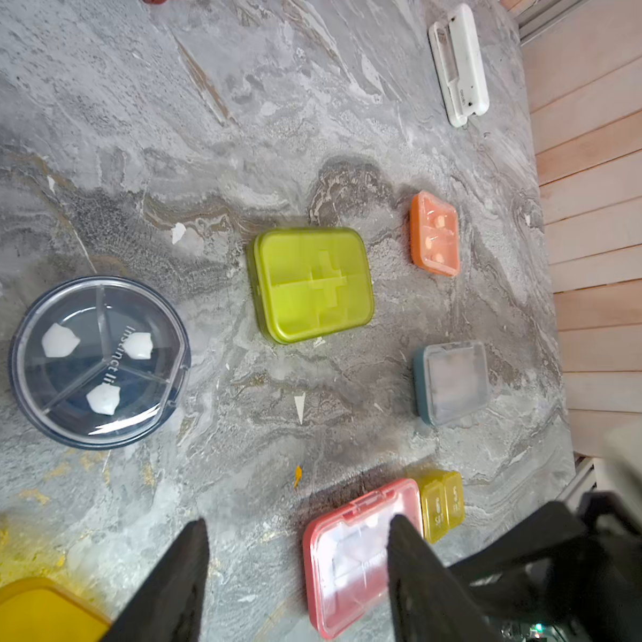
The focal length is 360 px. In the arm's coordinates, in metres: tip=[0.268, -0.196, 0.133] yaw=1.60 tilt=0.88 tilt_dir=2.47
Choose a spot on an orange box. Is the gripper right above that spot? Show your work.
Orange box: pixel (432, 215)
Spot straight below the gripper: (156, 462)
Error right in the picture ≈ 0.238 m
Error up in the picture ≈ 0.189 m
Picture right, in the arm's axes = (cos(yaw), sin(yaw)) = (cos(1.60), sin(1.60)) = (-0.029, 1.000)
Picture up, in the arm's axes = (-sin(yaw), cos(yaw)) = (-1.000, -0.029)
Move = error right × picture right + error up × picture up = 0.238 × (-0.029, 1.000) + 0.189 × (-1.000, -0.029) = (-0.196, 0.233) m
Target = tip + move = (0.268, -0.196) + (-0.196, 0.233) = (0.072, 0.037) m
Distance to move = √((-0.196)² + 0.233²) = 0.304 m
Lined up (within 0.02 m)? 0.304 ≥ 0.02, so no
